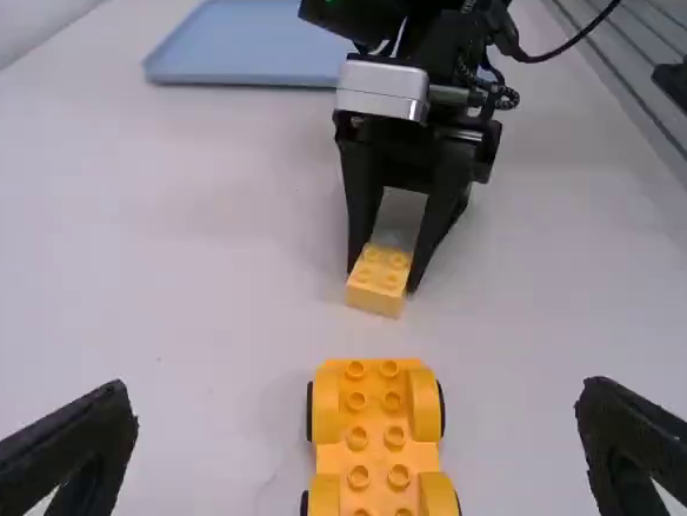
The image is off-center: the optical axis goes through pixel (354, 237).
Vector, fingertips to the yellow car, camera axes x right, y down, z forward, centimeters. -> (0.8, 4.8, 10.6)
